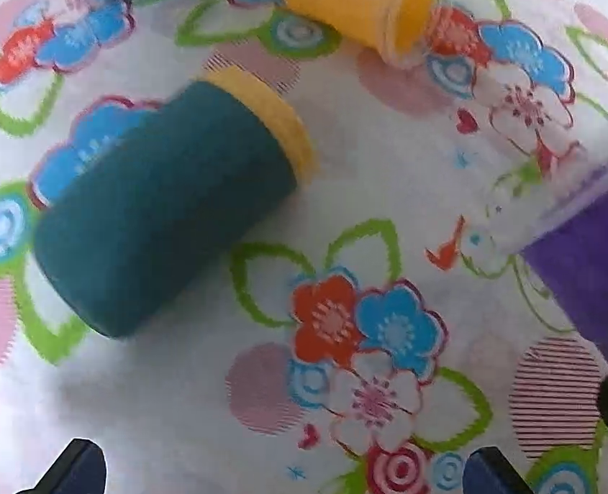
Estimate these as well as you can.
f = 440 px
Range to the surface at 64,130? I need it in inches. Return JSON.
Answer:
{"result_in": 8.7}
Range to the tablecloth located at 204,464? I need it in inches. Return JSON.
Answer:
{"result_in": 6.3}
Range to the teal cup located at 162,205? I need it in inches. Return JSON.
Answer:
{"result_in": 5.8}
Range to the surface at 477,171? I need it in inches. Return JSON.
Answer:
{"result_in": 8.5}
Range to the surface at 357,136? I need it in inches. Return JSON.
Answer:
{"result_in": 8.7}
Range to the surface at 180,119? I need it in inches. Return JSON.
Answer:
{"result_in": 6.1}
